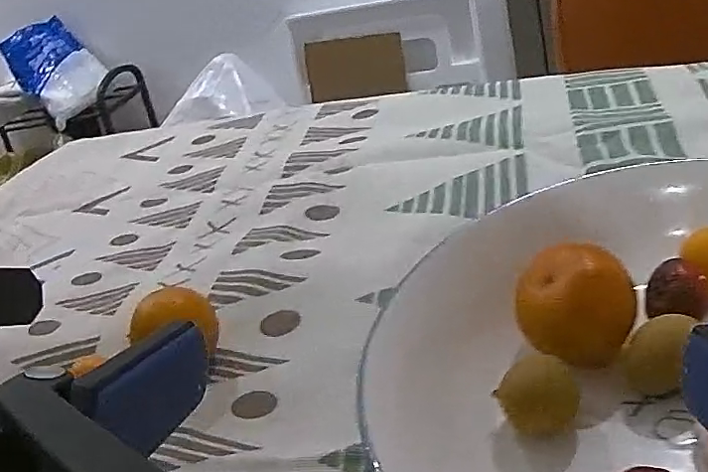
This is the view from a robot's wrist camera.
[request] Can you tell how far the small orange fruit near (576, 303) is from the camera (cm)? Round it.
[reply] 23 cm
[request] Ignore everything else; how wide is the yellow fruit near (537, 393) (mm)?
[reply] 24 mm
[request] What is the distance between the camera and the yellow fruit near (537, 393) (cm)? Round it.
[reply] 21 cm
